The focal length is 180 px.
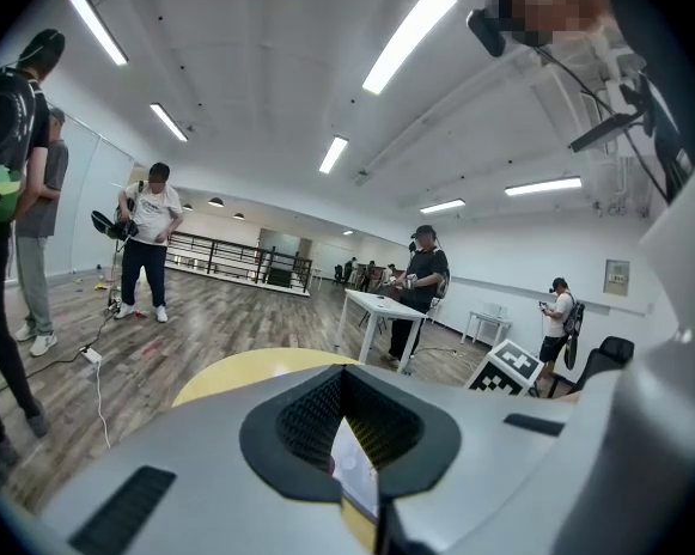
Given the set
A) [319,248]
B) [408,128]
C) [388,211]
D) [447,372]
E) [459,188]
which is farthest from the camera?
[319,248]

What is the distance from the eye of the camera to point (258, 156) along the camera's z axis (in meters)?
3.881

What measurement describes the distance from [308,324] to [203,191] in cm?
440.0

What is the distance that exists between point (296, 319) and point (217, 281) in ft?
8.220

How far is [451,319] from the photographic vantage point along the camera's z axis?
4.607 m

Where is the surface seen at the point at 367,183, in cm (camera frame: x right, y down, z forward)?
(56.4, -258.3, 464.4)

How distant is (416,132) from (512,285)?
3.822m

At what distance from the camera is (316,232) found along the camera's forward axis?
233.85 inches

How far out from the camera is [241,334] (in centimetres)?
187.3

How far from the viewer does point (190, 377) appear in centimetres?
98.1

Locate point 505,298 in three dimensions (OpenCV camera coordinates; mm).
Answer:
(3722, 484, 3486)

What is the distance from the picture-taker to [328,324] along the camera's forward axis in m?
3.025

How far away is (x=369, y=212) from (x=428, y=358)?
412.9 centimetres

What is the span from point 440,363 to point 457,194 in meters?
3.828

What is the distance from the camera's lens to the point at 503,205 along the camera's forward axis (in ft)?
11.160

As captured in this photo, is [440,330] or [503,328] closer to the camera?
[503,328]

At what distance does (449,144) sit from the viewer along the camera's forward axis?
2528mm

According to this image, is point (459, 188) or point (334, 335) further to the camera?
point (459, 188)

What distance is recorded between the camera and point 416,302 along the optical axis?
2.005 metres

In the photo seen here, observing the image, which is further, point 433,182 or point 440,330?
point 440,330

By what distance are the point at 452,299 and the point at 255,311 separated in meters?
4.924

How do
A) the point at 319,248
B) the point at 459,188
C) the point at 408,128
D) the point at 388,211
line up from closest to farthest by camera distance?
the point at 408,128 < the point at 459,188 < the point at 388,211 < the point at 319,248

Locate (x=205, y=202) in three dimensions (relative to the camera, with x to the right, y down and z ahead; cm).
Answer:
(-504.3, -268.5, 517.0)
